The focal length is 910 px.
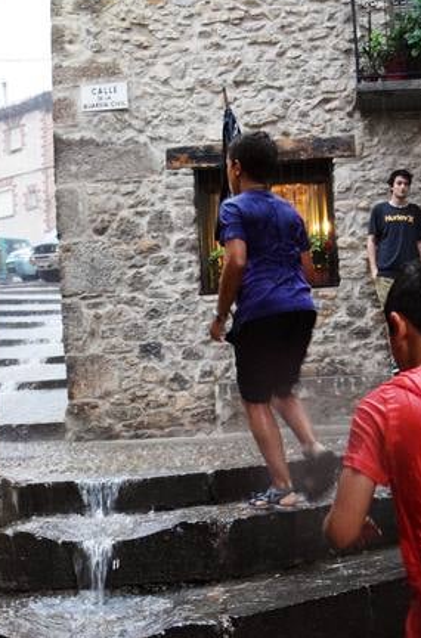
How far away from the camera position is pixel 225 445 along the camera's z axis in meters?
5.90

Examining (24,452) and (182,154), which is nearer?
(24,452)

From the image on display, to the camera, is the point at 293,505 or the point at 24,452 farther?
the point at 24,452

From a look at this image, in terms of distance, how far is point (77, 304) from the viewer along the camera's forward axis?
8289 millimetres

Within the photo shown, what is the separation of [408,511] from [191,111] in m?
7.13

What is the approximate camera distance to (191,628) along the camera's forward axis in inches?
107

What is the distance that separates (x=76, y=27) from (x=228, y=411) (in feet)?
12.3

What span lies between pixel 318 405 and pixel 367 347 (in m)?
0.67

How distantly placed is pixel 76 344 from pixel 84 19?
2962 millimetres

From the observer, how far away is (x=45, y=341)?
11.9 meters

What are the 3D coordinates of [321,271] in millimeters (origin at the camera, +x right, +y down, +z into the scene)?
(1004, -422, 8325)

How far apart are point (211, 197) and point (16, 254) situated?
1471cm

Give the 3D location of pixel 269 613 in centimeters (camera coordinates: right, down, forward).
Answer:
(19, 94, 282)

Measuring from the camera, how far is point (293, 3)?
28.1 feet

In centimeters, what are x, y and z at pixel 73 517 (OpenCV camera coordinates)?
(-57, 82, 369)

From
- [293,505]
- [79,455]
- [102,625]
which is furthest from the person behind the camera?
[79,455]

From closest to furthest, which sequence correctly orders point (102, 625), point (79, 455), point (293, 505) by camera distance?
point (102, 625) → point (293, 505) → point (79, 455)

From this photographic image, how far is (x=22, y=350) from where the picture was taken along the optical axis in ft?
37.0

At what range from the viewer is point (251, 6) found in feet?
28.2

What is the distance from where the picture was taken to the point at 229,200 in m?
3.76

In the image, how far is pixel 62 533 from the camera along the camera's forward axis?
11.2ft

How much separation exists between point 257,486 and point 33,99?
1528 inches
